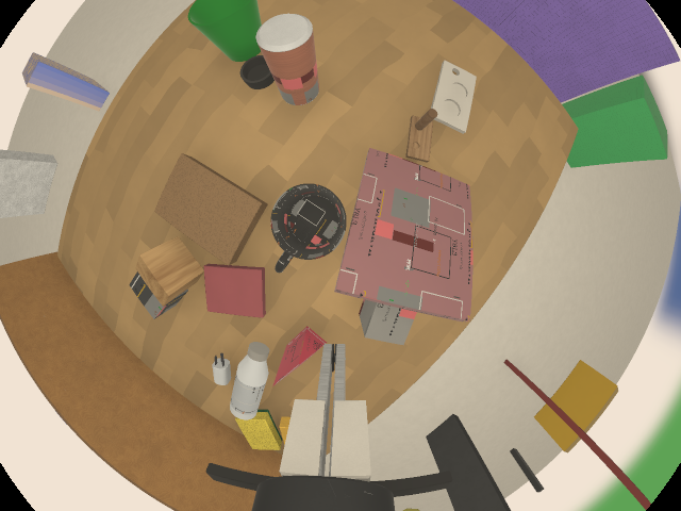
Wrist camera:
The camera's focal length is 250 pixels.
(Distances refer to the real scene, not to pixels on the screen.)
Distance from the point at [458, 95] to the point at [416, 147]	11.9 cm
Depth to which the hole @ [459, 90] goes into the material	0.4 cm
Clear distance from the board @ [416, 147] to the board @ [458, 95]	0.7 cm
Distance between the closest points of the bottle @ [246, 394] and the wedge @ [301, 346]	2.1 cm
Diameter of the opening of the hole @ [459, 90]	2.8 cm
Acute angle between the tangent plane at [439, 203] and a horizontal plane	31°
